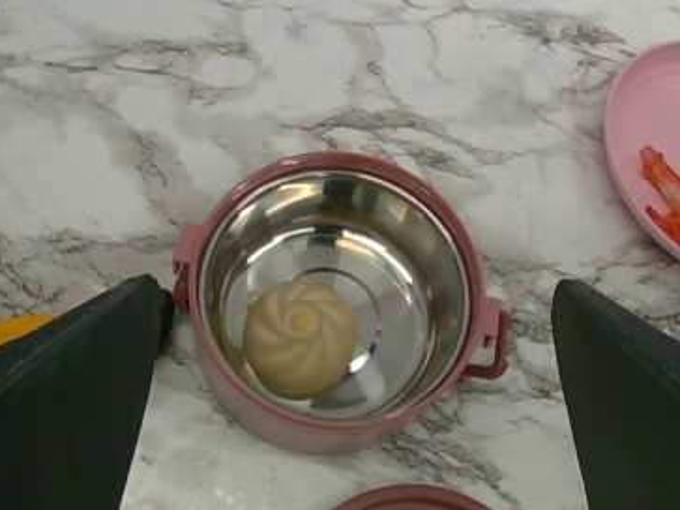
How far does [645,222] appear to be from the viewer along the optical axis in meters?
0.453

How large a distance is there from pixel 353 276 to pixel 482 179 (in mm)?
115

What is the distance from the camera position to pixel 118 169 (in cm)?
44.1

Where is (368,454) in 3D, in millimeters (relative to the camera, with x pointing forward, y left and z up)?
(394, -15, -104)

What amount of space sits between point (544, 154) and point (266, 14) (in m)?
0.215

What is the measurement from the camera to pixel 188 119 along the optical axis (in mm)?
462

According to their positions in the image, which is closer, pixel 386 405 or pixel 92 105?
pixel 386 405

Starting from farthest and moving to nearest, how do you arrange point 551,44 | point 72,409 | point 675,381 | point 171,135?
point 551,44
point 171,135
point 72,409
point 675,381

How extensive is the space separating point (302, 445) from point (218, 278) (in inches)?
3.70

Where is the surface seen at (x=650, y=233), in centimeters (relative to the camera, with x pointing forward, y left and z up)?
(45.6, -19.8, 1.4)

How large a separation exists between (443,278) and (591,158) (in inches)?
6.73

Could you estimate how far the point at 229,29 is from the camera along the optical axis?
49.5 cm

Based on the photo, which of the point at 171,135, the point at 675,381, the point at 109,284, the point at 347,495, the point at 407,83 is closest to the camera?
the point at 675,381

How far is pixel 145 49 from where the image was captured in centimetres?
47.9

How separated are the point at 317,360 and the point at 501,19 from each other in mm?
308

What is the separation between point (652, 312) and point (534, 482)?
13.5 cm

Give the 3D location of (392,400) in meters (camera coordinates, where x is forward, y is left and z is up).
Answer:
(0.396, -0.028, -0.077)

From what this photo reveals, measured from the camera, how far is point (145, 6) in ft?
1.618

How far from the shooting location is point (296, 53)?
0.494 meters

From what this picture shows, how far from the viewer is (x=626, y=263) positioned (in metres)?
0.462

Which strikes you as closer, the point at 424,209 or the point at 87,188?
the point at 424,209

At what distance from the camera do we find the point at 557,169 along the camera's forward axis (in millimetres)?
484

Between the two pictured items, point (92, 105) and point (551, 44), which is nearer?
point (92, 105)
